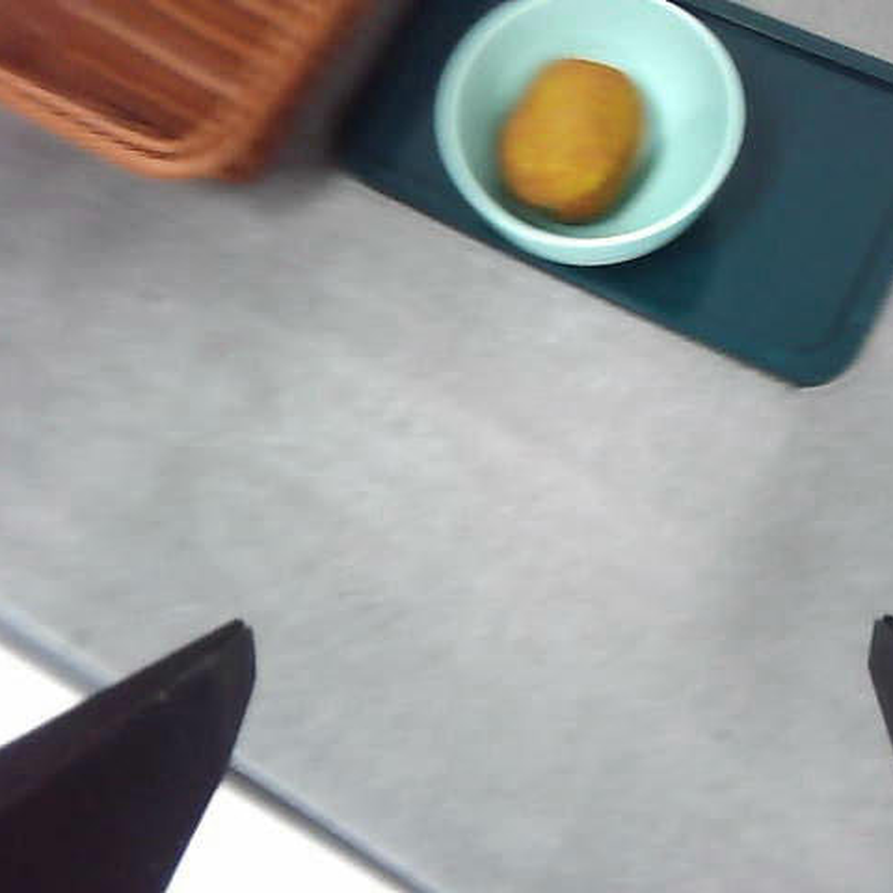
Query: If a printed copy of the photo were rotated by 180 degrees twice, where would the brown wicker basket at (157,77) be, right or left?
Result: left
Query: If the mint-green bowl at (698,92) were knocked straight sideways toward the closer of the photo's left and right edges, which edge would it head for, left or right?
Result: right
